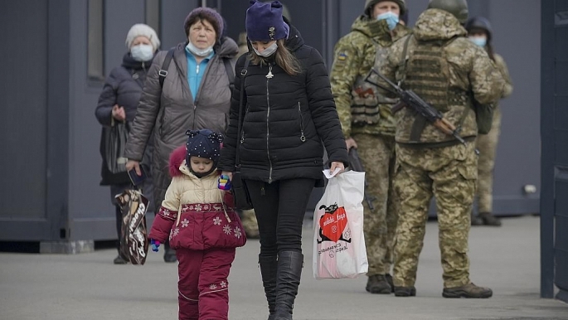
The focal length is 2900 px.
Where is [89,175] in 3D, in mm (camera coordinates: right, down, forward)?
(-1773, 140, 26500)

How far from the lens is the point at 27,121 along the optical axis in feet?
86.4

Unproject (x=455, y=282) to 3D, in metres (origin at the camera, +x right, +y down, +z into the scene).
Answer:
(1.15, 0.82, 19.47)

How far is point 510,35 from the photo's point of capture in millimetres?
34750

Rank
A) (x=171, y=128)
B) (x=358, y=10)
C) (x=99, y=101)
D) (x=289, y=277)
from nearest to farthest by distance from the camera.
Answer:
(x=289, y=277), (x=171, y=128), (x=99, y=101), (x=358, y=10)

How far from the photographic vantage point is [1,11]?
86.6 feet

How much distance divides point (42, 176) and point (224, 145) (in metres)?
10.5

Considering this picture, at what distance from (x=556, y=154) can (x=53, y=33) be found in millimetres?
7768

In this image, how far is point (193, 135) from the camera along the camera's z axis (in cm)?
1560

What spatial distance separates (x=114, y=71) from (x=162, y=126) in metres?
5.42

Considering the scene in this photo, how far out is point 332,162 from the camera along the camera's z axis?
15508 mm

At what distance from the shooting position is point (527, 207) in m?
35.4

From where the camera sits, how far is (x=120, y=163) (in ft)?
79.9

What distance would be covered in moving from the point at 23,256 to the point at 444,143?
742cm

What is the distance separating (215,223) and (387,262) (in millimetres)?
5587

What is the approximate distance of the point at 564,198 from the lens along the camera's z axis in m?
19.0

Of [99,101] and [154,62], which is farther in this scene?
[99,101]

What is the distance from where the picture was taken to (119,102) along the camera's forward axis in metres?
24.1

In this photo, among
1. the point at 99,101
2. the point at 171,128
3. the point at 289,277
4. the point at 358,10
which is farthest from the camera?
the point at 358,10

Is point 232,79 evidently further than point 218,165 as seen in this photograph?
Yes

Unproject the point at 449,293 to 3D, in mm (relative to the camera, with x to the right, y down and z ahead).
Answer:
(1110, 901, 19516)

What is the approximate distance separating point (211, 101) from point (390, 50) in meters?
1.71
